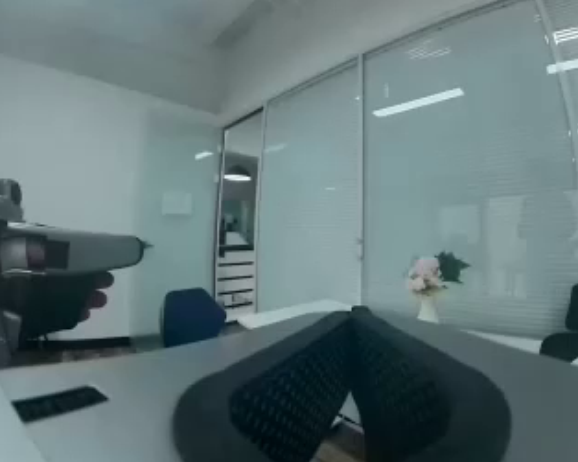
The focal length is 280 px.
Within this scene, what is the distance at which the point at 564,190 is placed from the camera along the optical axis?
28.67 inches

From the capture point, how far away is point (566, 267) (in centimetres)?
74.2

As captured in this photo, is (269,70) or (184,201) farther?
(184,201)

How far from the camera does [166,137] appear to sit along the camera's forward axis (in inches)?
108.66

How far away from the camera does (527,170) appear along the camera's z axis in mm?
836

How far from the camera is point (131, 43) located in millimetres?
2428

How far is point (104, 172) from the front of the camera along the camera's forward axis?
2443 mm

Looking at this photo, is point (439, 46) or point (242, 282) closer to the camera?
point (439, 46)

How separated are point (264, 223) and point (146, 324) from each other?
162.7 centimetres

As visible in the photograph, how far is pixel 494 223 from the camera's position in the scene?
0.965 metres

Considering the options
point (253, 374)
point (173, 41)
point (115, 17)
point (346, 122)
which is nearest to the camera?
point (253, 374)

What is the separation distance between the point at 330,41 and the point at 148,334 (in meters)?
3.122

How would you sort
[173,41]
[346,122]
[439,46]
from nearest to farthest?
[439,46] → [346,122] → [173,41]

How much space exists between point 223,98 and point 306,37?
4.822 feet

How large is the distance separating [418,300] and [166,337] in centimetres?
142.7

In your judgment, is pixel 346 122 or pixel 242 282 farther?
pixel 242 282

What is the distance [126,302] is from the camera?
2615mm

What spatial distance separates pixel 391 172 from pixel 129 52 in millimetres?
2927

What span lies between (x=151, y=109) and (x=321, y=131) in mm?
1932

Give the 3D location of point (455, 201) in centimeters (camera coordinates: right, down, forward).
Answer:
(74.4, -11.1, 110.0)

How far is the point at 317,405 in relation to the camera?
89mm

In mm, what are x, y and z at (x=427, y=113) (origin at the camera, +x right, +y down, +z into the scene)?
(685, -578, 1178)

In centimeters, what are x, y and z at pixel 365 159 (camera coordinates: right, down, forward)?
(43.2, -40.6, 150.5)
